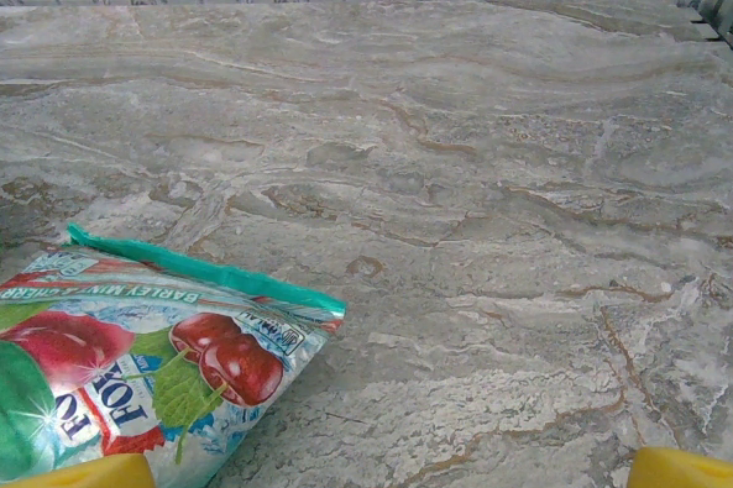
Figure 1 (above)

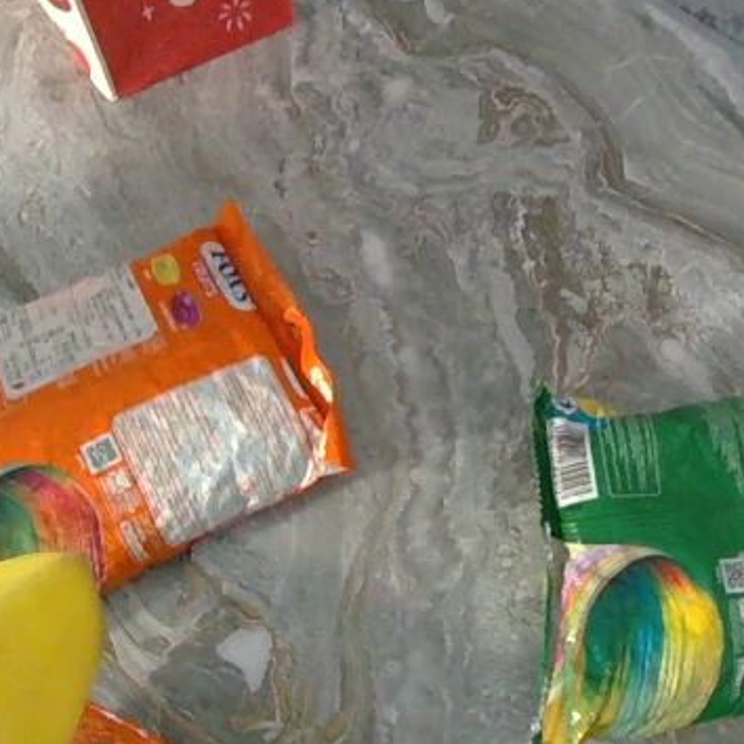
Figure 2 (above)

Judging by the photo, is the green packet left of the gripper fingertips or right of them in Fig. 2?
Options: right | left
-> right
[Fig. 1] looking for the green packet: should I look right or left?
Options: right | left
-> left
